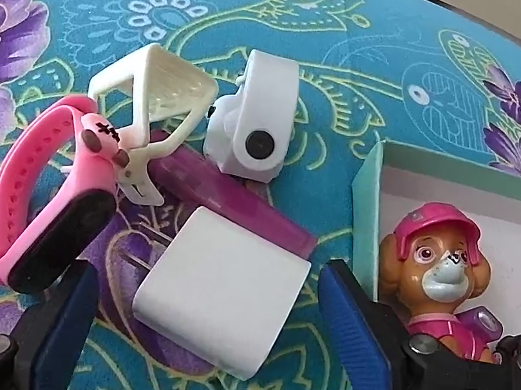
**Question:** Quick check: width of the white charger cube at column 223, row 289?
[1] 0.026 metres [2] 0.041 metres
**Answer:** 2

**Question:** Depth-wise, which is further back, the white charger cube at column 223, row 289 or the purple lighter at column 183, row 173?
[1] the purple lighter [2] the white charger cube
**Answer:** 1

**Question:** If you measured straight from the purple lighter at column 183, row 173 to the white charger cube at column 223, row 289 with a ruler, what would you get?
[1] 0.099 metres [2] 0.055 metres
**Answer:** 2

